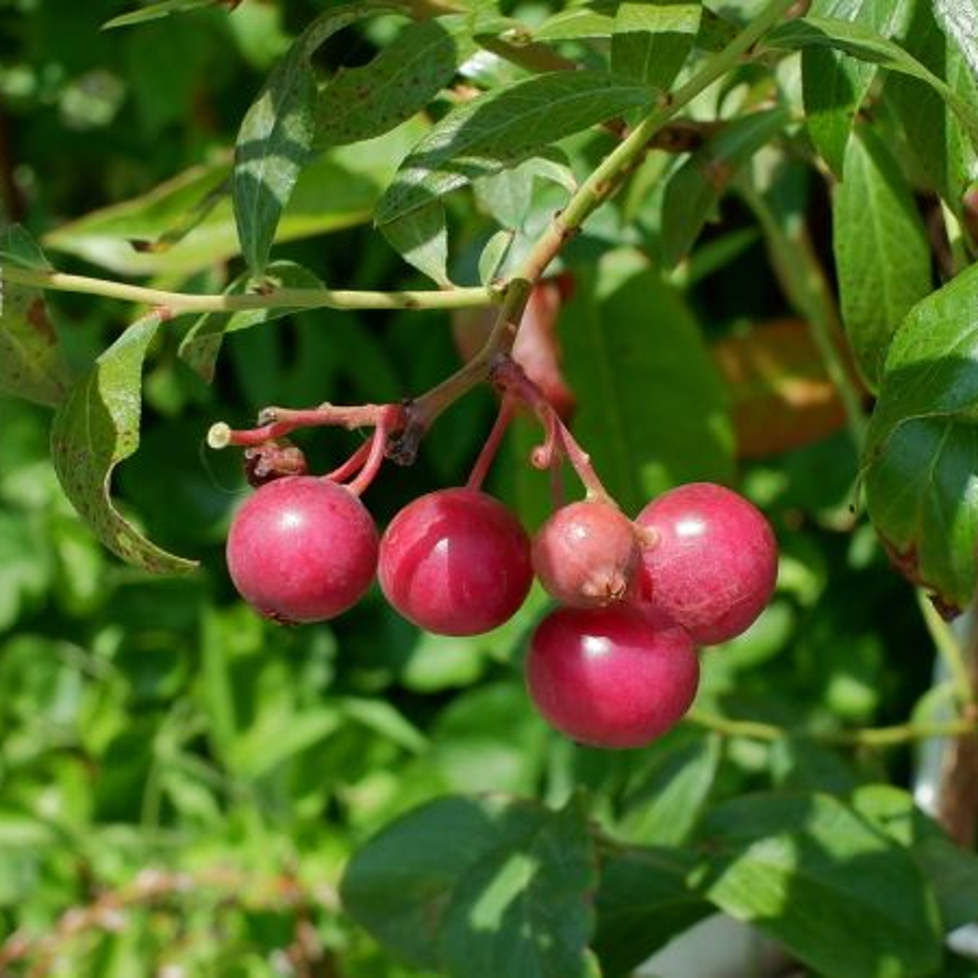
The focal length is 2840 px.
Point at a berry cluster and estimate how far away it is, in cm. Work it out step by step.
Pixel: (496, 568)
Opposite edges: (240, 511), (753, 620)
Apparent span = sqrt((753 - 240)^2 + (620 - 511)^2) = 524 px
Actual span ≈ 4.0 cm
Depth = focal length * actual span / apparent span = 2840 * 4.0 / 524 = 21.7 cm
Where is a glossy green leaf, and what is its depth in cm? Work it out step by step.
Pixel: (505, 133)
Opposite edges: (374, 214), (648, 85)
Apparent span = sqrt((648 - 374)^2 + (214 - 85)^2) = 303 px
Actual span ≈ 2.2 cm
Depth = focal length * actual span / apparent span = 2840 * 2.2 / 303 = 20.6 cm
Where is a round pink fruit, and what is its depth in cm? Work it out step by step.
Pixel: (611, 674)
Opposite edges: (527, 666), (698, 681)
Apparent span = sqrt((698 - 527)^2 + (681 - 666)^2) = 172 px
Actual span ≈ 1.3 cm
Depth = focal length * actual span / apparent span = 2840 * 1.3 / 172 = 21.5 cm
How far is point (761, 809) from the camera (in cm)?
28.2
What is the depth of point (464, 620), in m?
0.22
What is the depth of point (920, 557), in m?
0.23
